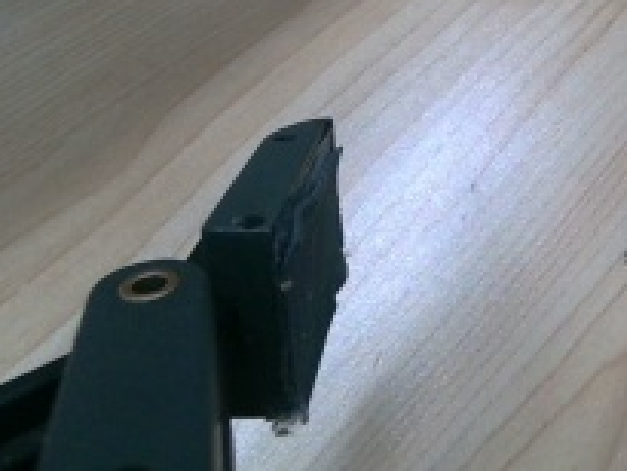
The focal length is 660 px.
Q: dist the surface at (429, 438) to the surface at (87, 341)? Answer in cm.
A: Somewhere around 8.5 centimeters.
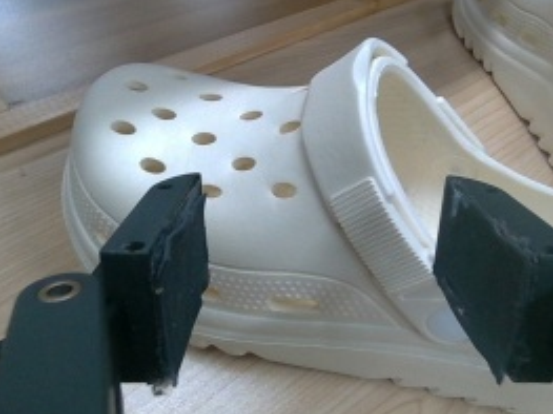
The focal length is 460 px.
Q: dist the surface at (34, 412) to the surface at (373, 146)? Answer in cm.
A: Somewhere around 11.4 centimeters.
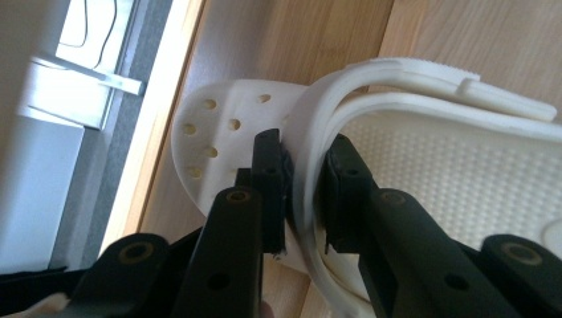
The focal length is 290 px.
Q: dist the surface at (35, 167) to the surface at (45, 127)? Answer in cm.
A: Somewhere around 17.9 centimeters.
